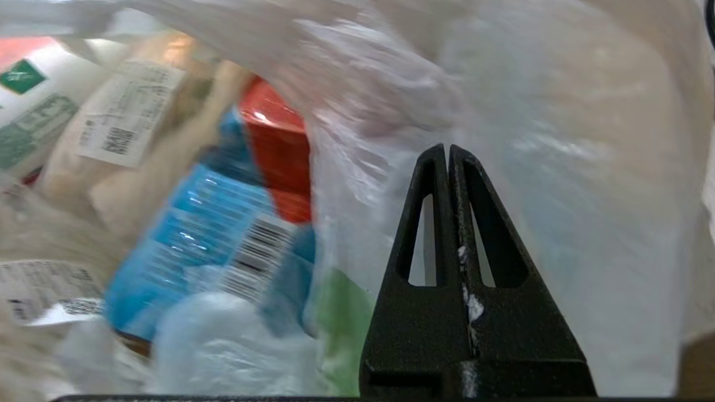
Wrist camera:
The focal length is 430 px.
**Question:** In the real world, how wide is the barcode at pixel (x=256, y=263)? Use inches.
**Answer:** Looks like 0.6 inches.

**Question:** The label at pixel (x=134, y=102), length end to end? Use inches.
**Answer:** Somewhere around 2.5 inches.

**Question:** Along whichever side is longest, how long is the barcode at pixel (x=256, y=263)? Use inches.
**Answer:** My estimate is 1.2 inches.

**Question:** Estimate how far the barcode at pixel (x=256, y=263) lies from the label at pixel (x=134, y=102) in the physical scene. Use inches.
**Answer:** Looks like 5.6 inches.

